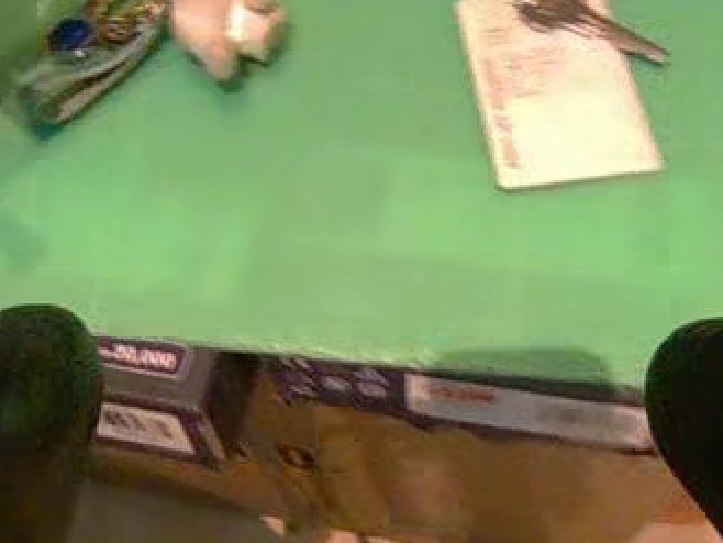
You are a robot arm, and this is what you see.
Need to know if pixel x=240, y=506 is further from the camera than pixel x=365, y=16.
yes
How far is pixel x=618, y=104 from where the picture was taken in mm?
about 296 millimeters
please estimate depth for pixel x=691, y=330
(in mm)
about 96 millimeters
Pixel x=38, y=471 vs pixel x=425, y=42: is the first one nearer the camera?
yes
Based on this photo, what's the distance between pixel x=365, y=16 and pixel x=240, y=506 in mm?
about 529 millimeters
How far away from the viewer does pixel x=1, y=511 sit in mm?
about 71 millimeters
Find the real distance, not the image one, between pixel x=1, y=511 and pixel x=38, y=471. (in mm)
about 9 millimeters
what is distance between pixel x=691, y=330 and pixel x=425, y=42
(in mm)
about 236 millimeters
